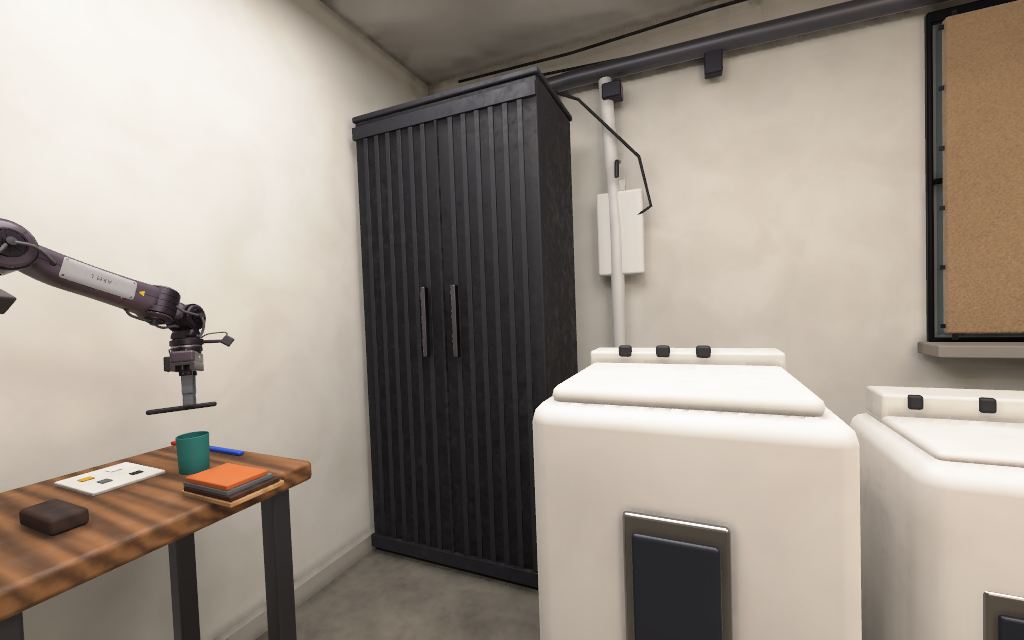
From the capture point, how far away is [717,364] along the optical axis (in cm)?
130.7

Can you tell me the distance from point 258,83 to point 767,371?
2098 mm

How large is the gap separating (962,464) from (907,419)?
0.880ft

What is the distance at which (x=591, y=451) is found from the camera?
0.989 m

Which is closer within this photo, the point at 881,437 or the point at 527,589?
the point at 881,437

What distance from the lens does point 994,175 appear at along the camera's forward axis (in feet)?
5.360

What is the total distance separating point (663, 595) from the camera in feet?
2.993

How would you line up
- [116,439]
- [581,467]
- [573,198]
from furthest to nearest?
[573,198], [116,439], [581,467]

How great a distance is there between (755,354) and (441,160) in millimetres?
1473

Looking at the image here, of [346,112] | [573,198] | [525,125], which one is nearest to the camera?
[525,125]

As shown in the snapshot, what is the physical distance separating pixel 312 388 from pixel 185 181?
3.042 feet

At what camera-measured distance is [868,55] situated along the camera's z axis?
1846 millimetres

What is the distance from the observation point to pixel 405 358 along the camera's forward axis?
79.69 inches

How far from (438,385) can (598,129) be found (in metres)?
1.627

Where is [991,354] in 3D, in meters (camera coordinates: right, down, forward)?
(1.819, 0.131, 1.600)

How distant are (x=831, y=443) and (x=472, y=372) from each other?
131.9 cm

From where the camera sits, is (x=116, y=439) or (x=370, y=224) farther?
(x=370, y=224)

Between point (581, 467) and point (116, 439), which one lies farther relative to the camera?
point (116, 439)

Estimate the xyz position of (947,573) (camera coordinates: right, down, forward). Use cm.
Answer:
(88.5, 51.5, 85.7)

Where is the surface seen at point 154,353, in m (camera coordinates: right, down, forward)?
(-1.140, 0.107, 1.345)

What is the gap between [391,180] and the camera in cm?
200.4

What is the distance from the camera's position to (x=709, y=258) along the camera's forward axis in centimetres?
213.3

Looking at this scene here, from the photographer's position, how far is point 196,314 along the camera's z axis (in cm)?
105.3
